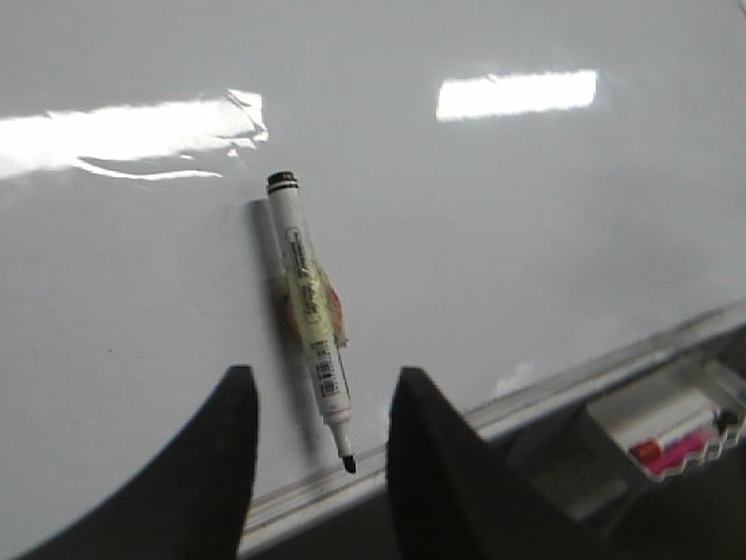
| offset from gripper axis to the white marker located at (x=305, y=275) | 0.3 in to the left / 2.2 in down |
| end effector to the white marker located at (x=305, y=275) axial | 7.1 in |
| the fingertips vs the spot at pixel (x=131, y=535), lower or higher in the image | higher |
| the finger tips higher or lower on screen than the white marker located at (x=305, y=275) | lower |
